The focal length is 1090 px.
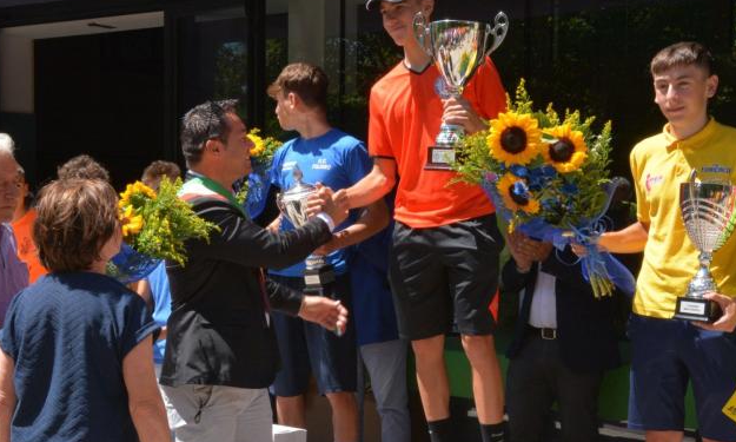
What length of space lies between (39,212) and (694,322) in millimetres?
2078

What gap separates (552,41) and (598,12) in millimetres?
355

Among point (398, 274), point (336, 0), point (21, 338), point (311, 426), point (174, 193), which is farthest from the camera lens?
point (336, 0)

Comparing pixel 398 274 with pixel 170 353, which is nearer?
pixel 170 353

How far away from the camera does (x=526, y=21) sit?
710 cm

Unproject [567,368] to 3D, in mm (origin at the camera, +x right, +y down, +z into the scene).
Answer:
(850, 629, 4661)

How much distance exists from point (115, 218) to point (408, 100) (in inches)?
73.8

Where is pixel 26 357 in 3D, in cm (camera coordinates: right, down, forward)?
(-88, 35, 280)

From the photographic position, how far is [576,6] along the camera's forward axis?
694cm

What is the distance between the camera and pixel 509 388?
4.88 metres

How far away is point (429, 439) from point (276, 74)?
3.34m

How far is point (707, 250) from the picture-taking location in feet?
11.7

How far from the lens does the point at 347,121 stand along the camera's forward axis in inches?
309

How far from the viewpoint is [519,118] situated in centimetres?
384

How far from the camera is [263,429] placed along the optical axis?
3.74m

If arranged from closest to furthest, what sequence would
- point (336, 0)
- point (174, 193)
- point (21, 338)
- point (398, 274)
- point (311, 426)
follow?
point (21, 338) < point (174, 193) < point (398, 274) < point (311, 426) < point (336, 0)

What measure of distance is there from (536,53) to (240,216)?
3.87 meters

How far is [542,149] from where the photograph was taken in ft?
12.6

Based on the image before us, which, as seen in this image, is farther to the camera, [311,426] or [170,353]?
[311,426]

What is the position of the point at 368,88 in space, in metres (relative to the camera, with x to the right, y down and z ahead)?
(0.00, -0.94, 7.78)

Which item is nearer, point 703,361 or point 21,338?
point 21,338

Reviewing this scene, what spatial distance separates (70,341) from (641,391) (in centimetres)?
208

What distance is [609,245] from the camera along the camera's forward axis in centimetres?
403
